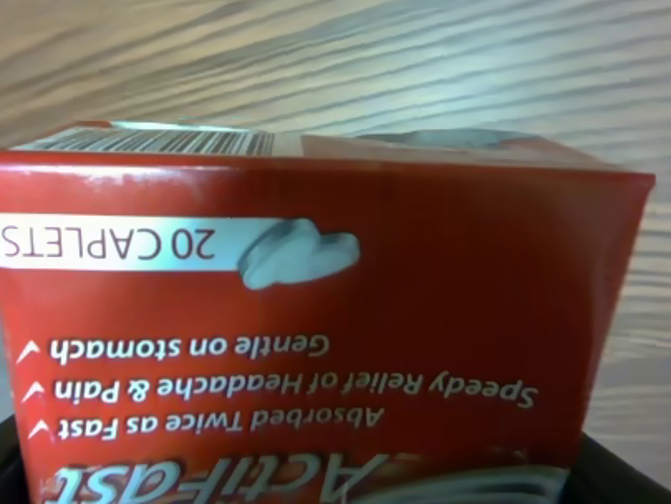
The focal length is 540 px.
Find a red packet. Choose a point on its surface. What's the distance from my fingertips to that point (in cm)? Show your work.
Where the fingertips would meet: pixel (278, 400), depth ≈ 9.5 cm
Red packet: pixel (305, 307), depth ≈ 5.7 cm
Forward = object depth - fingertip depth = 5.7 - 9.5 = -3.8 cm
Right of the fingertips ≈ 0.3 cm
Down from the fingertips ≈ -2.4 cm
Distance = √(forward² + right² + down²) = √((-3.8)² + 0.3² + (-2.4)²) = 4.5 cm
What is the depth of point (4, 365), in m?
0.328
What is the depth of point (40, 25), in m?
0.321
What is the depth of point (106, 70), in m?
0.311
